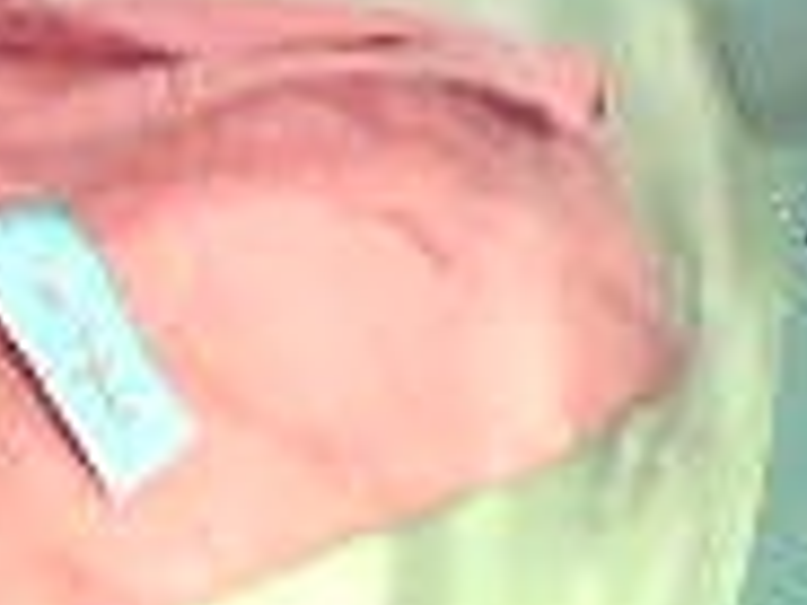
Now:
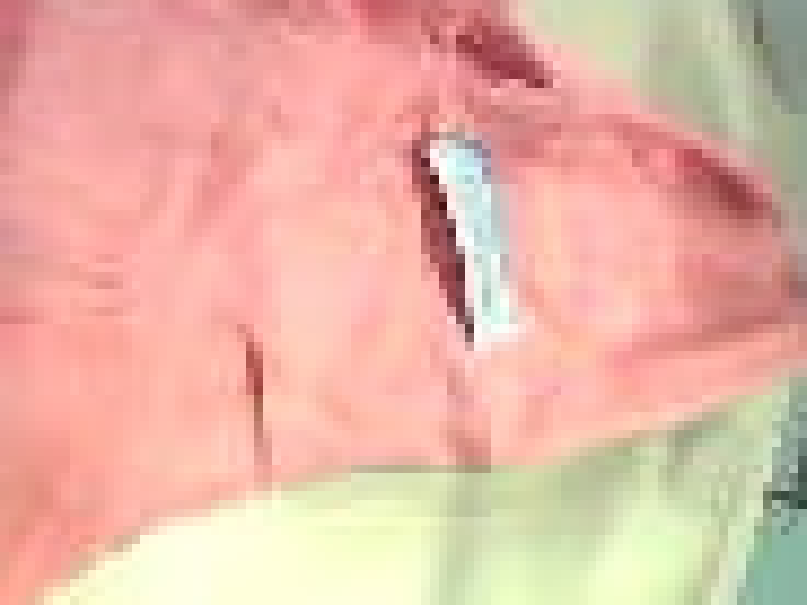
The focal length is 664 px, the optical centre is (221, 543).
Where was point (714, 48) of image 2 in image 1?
[679, 91]
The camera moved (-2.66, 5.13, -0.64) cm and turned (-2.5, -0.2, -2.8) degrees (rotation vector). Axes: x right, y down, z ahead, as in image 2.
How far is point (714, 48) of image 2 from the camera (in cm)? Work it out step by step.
Same point in image 1: (679, 91)
Lens distortion: too large to triangulate
Estimated depth ≈ 34.2 cm
